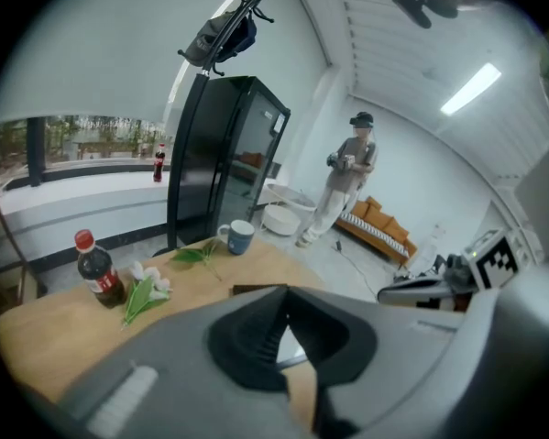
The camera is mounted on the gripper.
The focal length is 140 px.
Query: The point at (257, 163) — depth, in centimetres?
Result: Close to 72.2cm.
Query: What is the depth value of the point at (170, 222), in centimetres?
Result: The depth is 56.0cm.
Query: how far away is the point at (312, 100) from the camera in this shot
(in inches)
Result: Depth: 62.4in.
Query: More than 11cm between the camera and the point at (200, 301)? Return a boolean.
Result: True
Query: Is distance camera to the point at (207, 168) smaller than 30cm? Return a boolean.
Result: False
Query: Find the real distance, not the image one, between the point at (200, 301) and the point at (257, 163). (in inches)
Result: roughly 26.6in
